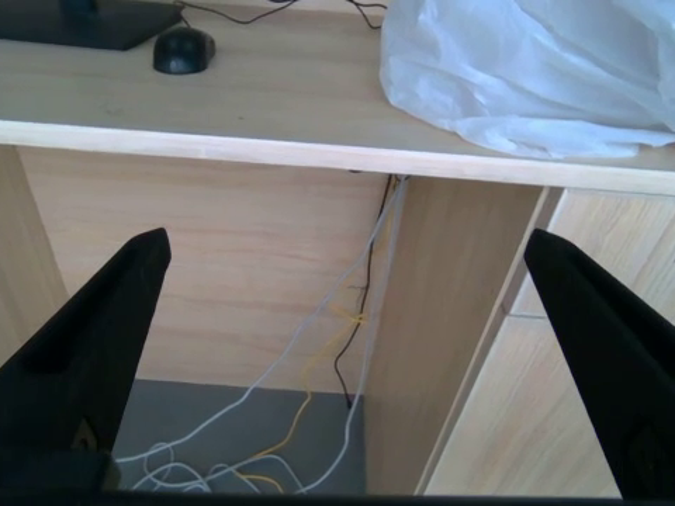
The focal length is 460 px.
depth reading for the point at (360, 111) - 0.37 metres.
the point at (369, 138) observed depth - 0.33 metres.
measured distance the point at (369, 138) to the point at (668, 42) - 0.18 metres.
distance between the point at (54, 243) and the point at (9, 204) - 0.15 metres.
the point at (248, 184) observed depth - 0.84 metres.
